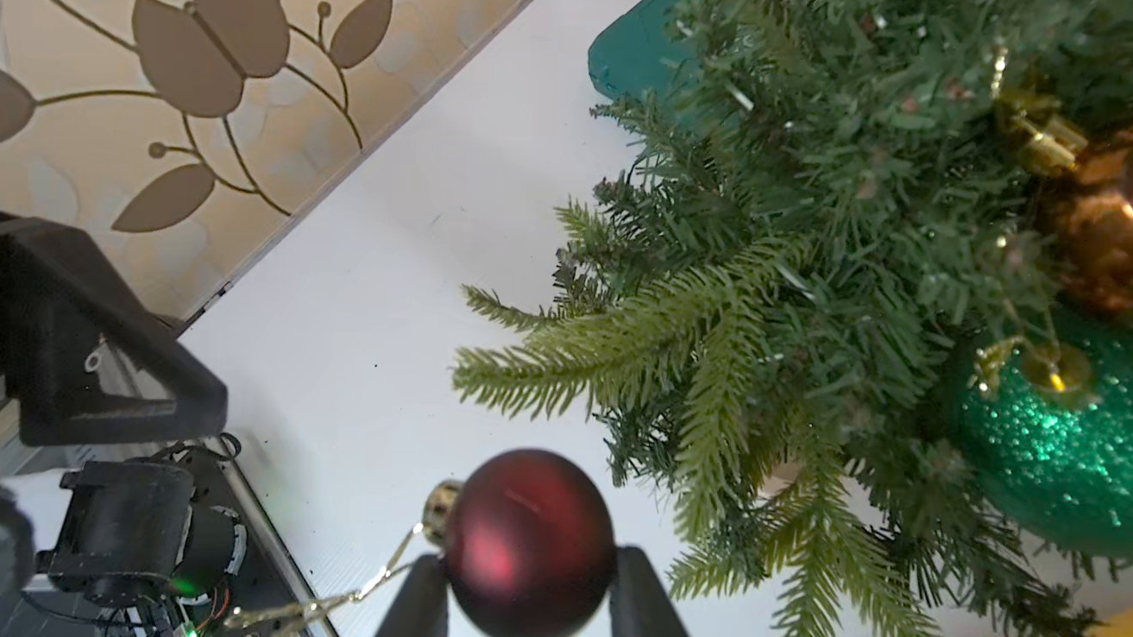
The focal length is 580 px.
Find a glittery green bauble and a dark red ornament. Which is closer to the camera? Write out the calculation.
Glittery green bauble: pixel (1127, 477), depth ≈ 12.7 cm
Dark red ornament: pixel (529, 528), depth ≈ 9.5 cm
Depths: 9.5 < 12.7
Closer to the camera: dark red ornament
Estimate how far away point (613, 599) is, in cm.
9.0
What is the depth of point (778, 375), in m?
0.180
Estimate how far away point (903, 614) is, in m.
0.228
